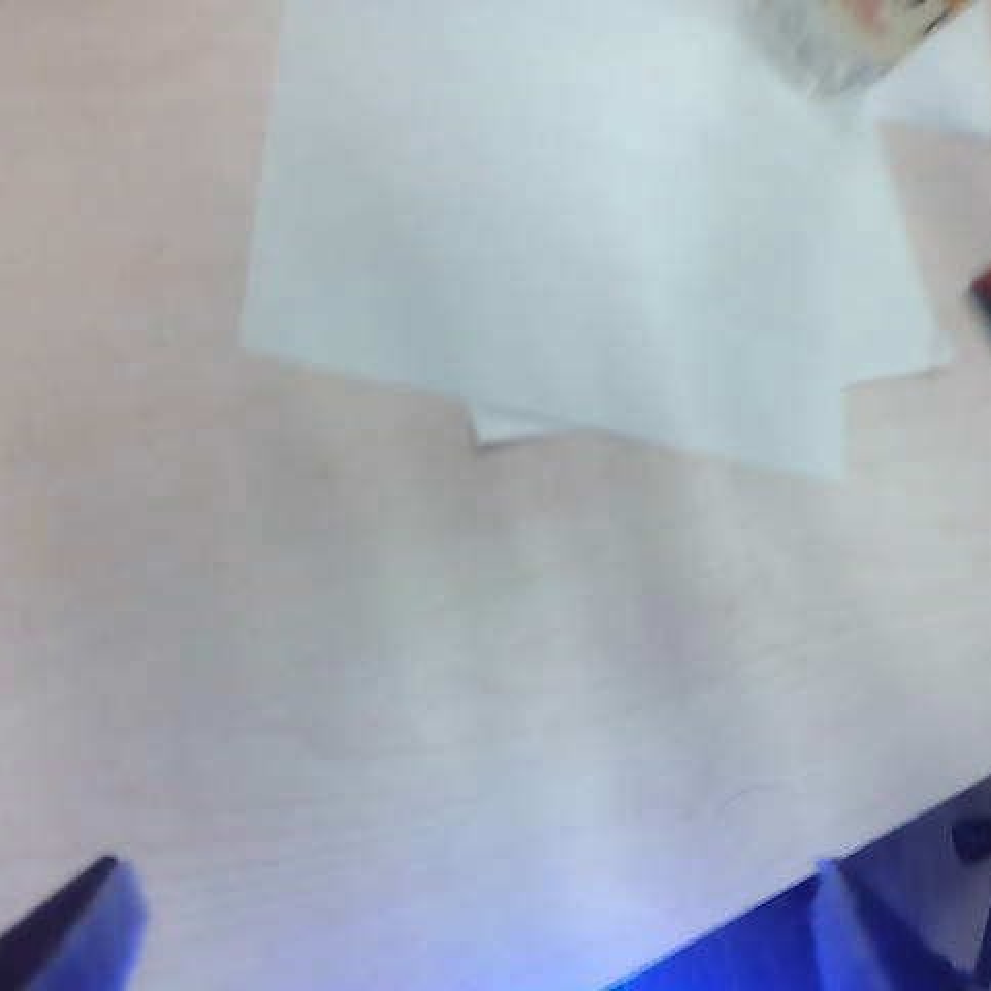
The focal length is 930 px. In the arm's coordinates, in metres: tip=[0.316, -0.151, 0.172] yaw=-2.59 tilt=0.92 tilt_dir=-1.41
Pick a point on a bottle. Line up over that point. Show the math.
Bottle: at (828, 46)
Going straight down, the gripper lands at: (233, 833)
Offset right in the image: about 0.168 m
Offset up in the image: about 0.273 m
Image right, in the arm's axes = (cos(yaw), sin(yaw)) = (cos(-2.59), sin(-2.59)) = (-0.852, -0.524)
Image up, in the arm's axes = (-sin(yaw), cos(yaw)) = (0.524, -0.852)
Move = offset right * image right + offset up * image up = 0.168 * (-0.852, -0.524) + 0.273 * (0.524, -0.852) = (0.000, -0.321) m
New position = tip + move = (0.316, -0.151) + (0.000, -0.321) = (0.316, -0.472) m
Length of the move = sqrt(0.000^2 + (-0.321)^2) = 0.321 m
Already lined up (within 0.02 m)? 0.321 >= 0.02, so no
